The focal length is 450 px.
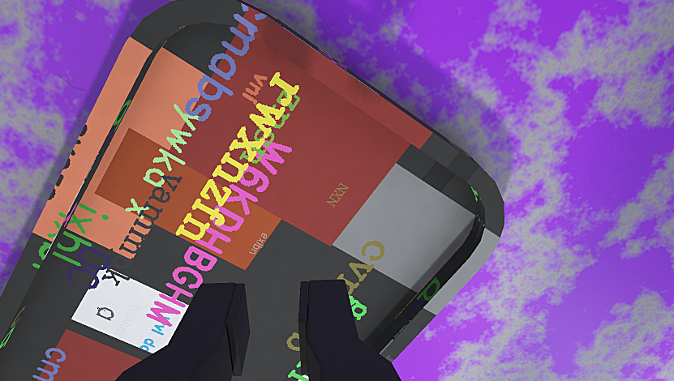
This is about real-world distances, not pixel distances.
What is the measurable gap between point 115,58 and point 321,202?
0.274ft

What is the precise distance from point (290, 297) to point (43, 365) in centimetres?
11.0

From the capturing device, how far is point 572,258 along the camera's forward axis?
0.619 feet

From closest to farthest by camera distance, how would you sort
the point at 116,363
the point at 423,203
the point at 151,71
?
the point at 151,71
the point at 423,203
the point at 116,363

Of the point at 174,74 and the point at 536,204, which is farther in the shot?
the point at 536,204

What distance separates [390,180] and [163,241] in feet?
0.290

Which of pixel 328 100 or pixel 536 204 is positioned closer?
pixel 328 100

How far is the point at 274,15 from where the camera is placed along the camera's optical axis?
0.142m

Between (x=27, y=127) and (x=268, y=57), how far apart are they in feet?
0.281

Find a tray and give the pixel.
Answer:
(238, 205)

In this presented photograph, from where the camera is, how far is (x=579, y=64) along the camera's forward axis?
0.508 feet

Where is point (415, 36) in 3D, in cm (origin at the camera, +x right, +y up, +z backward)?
(2.6, 5.1, -14.8)

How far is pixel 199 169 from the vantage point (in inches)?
6.25

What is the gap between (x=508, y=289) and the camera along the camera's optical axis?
0.634ft

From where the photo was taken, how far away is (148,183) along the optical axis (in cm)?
16.0

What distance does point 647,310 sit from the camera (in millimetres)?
203

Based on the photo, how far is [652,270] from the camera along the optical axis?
194 mm

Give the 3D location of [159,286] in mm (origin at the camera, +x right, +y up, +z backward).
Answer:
(-70, -38, -178)
